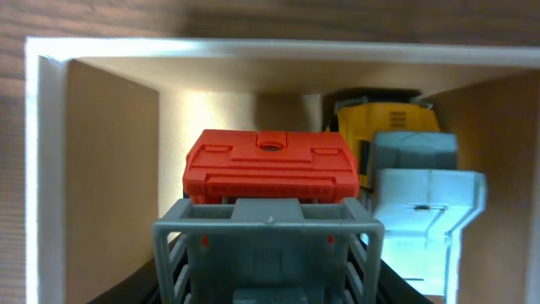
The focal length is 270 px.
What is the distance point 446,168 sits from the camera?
121 millimetres

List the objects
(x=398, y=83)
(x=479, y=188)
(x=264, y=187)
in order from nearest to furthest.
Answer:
1. (x=264, y=187)
2. (x=479, y=188)
3. (x=398, y=83)

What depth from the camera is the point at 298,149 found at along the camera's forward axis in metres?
0.092

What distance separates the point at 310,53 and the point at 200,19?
126 mm

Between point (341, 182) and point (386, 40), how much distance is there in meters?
0.151

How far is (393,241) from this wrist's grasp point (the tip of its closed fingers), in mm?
68

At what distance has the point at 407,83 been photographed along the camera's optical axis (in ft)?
0.440

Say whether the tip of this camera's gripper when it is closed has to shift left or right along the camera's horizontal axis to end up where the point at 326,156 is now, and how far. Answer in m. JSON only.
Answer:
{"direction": "right", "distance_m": 0.020}

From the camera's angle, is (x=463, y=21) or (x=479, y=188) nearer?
(x=479, y=188)

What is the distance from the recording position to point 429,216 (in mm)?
120

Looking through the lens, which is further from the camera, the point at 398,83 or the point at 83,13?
the point at 83,13

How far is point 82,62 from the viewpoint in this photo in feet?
0.370

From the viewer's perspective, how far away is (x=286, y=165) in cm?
8.5

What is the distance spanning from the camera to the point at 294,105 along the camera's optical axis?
19.0 centimetres

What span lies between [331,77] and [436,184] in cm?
6.6

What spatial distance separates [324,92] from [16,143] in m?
0.226

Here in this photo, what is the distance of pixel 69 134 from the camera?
0.110m

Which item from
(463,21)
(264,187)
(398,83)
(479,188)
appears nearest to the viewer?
(264,187)

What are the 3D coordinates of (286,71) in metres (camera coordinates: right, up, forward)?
(0.008, 0.035, 0.120)

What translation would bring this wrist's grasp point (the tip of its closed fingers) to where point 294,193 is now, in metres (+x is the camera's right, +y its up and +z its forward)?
(0.008, 0.022, -0.013)

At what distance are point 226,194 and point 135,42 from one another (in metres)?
0.066

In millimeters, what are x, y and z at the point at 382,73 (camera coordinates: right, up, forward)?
(50, 34, 118)

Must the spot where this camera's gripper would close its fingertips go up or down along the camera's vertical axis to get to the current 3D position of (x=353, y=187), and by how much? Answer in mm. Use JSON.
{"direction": "up", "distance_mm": 24}

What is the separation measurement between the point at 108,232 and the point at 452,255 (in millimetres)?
168

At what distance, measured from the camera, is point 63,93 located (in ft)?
0.349

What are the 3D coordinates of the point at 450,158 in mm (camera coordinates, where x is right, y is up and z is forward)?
(82, -3, 122)

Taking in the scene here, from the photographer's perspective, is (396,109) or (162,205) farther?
(162,205)
